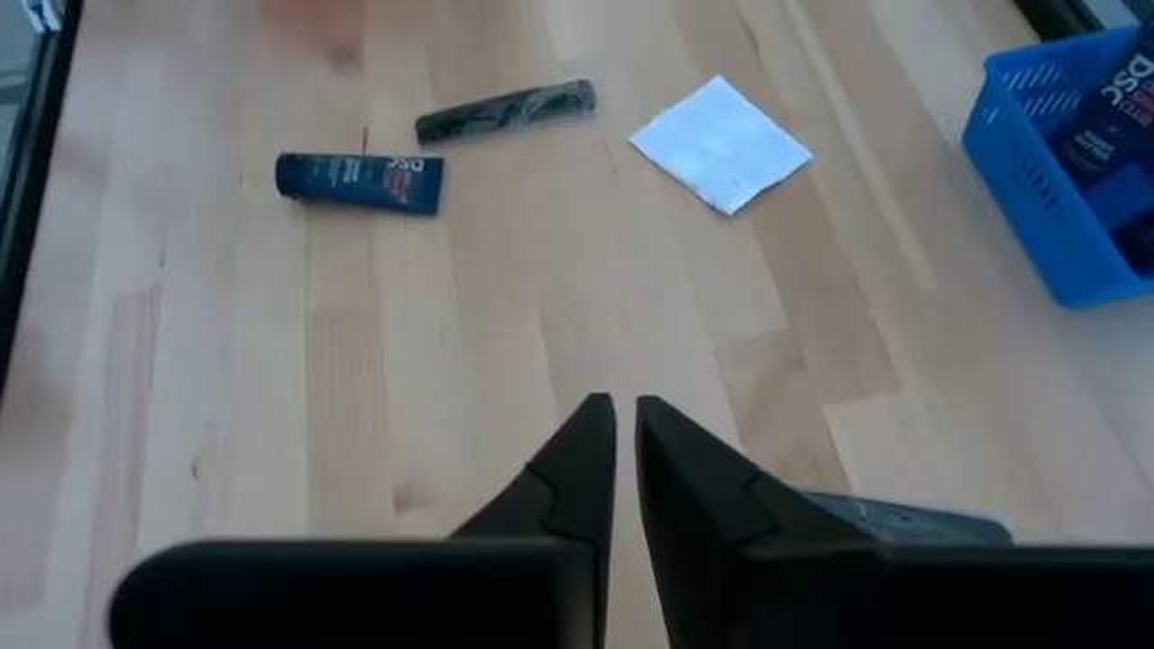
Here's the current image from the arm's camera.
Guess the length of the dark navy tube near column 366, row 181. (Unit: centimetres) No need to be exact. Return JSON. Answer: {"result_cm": 10}
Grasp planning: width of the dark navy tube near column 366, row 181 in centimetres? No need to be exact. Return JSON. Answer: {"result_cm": 3}
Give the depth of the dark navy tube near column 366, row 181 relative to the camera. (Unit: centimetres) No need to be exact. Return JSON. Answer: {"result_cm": 37}
